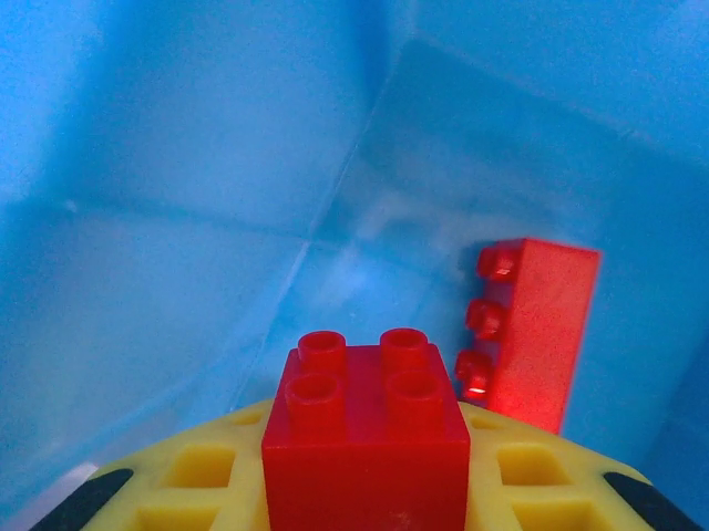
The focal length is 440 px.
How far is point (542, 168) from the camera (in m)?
0.133
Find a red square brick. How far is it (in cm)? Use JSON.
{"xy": [366, 431], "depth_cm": 5.7}
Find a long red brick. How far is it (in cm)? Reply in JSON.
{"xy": [534, 332], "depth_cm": 10.7}
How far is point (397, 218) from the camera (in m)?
0.139
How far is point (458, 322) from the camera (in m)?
0.138
